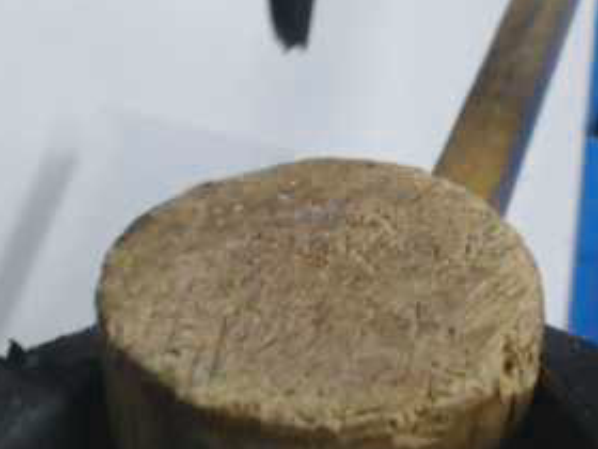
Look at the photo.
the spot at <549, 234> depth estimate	400 millimetres
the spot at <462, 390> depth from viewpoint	111 millimetres
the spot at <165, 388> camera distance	112 millimetres
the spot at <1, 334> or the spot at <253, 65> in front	the spot at <1, 334>
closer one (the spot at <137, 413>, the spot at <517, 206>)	the spot at <137, 413>
